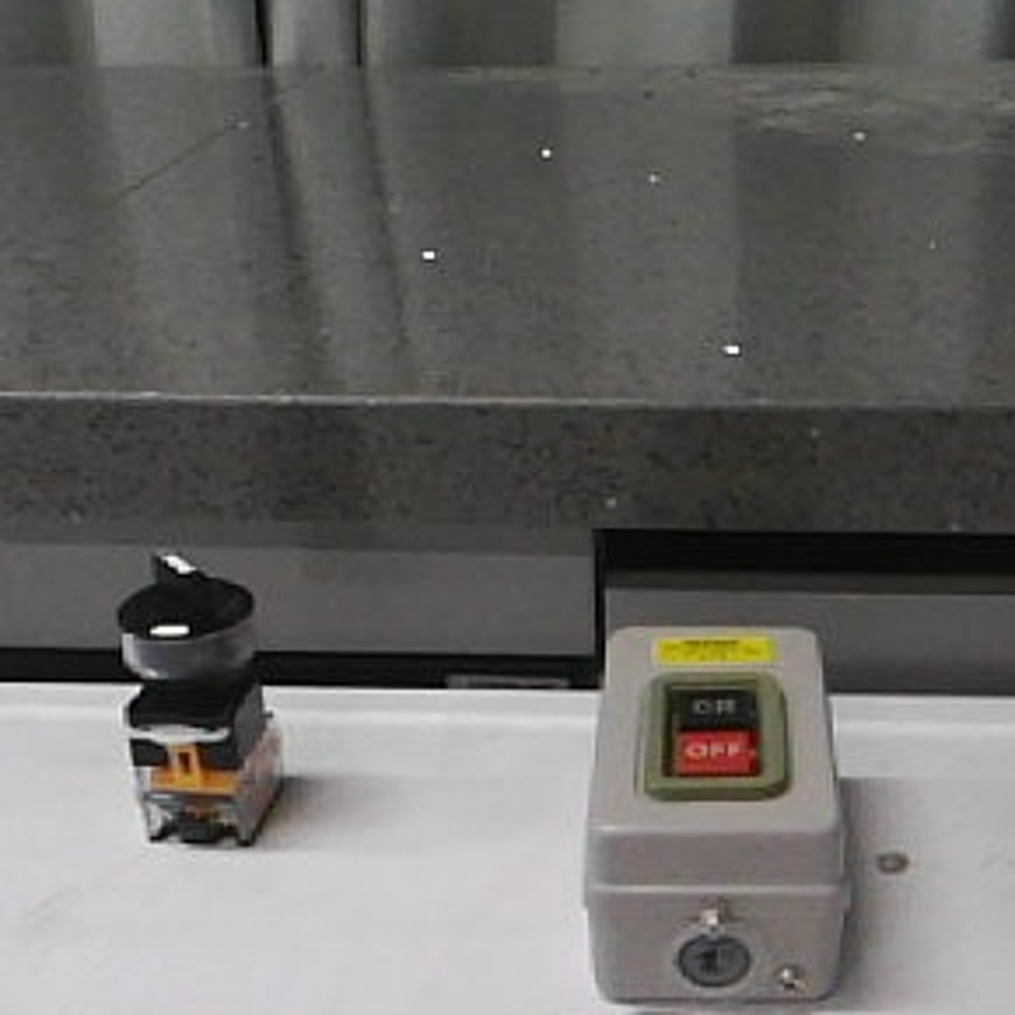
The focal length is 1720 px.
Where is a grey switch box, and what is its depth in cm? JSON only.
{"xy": [712, 820], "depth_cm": 37.3}
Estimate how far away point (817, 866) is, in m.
0.372
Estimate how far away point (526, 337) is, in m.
0.531
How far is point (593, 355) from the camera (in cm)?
51.6
